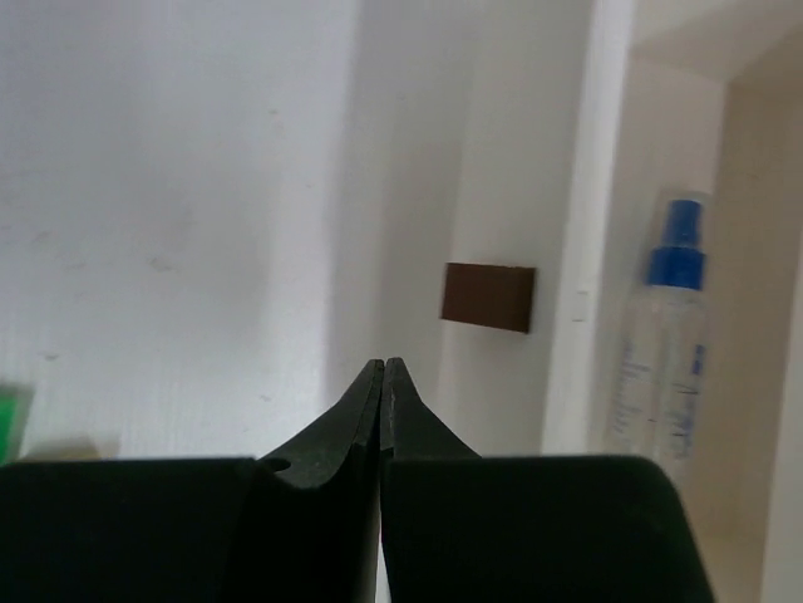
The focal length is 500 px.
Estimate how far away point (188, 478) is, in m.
0.03
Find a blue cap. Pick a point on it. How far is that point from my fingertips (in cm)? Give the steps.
Where the fingertips would meet: at (386, 369), depth ≈ 14.9 cm
Blue cap: at (675, 263), depth ≈ 21.0 cm
Ahead = object depth − fingertip depth = 21.0 − 14.9 = 6.1 cm
Right of the fingertips ≈ 12.1 cm
Down from the fingertips ≈ -3.7 cm
Distance = √(ahead² + right² + down²) = √(6.1² + 12.1² + (-3.7)²) = 14.0 cm
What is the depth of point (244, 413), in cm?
26.1
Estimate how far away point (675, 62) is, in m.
0.21
